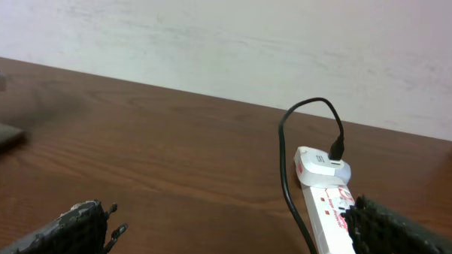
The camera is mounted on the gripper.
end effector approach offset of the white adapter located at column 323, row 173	22 cm
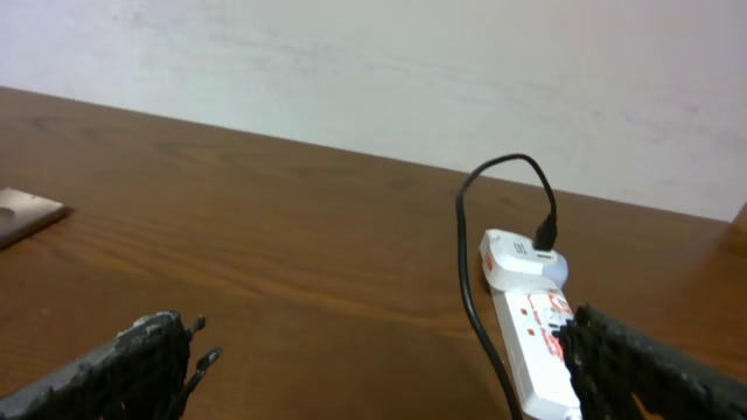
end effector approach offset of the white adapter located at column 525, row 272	22 cm
